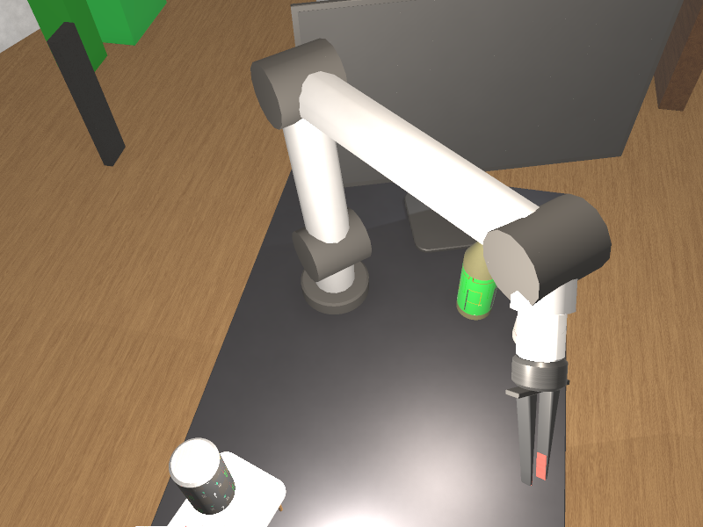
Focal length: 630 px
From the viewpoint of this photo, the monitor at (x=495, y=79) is 1.04 meters away.
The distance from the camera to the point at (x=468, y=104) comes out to 1.08 meters.
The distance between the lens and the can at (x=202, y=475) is 0.80 meters.
